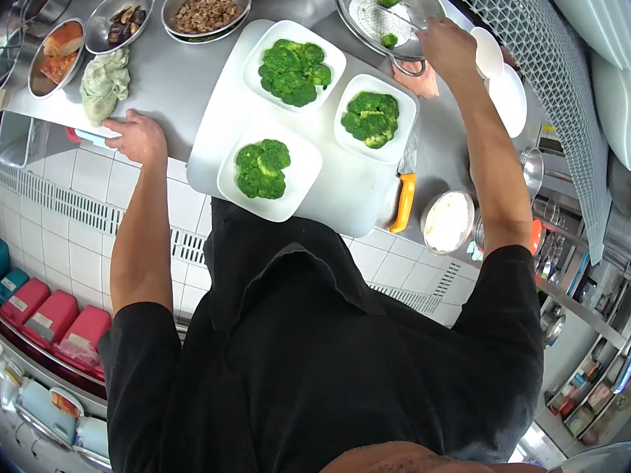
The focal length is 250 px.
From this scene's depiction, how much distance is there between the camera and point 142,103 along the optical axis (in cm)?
35.2

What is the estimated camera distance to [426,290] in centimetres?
204.0

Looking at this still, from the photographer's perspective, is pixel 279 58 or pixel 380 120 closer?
pixel 279 58

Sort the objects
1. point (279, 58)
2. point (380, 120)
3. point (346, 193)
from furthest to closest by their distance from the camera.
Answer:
point (346, 193) → point (380, 120) → point (279, 58)

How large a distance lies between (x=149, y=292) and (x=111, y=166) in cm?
129.7

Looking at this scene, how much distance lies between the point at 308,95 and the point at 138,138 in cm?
30.8

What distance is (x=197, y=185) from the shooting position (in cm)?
40.6

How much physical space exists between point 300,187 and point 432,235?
0.34m

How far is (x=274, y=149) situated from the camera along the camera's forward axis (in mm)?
387

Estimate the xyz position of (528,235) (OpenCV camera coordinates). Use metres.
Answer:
(0.272, 0.000, 0.238)

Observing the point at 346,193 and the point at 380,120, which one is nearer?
the point at 380,120

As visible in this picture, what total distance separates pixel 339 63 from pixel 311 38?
0.07m

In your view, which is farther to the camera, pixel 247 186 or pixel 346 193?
pixel 346 193

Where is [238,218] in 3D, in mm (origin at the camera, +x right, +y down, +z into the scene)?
(-142, -32, 450)

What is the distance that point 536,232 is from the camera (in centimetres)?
58.0

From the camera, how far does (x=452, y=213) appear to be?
0.55 metres

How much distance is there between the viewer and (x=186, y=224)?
128.1cm

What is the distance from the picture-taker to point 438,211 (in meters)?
0.54

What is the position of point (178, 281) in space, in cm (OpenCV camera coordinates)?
(-84.7, 28.1, 138.3)

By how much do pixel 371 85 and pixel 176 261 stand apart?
4.558 ft

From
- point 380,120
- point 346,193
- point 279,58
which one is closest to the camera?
point 279,58

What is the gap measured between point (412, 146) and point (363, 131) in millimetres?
164

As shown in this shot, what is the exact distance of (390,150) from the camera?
443mm
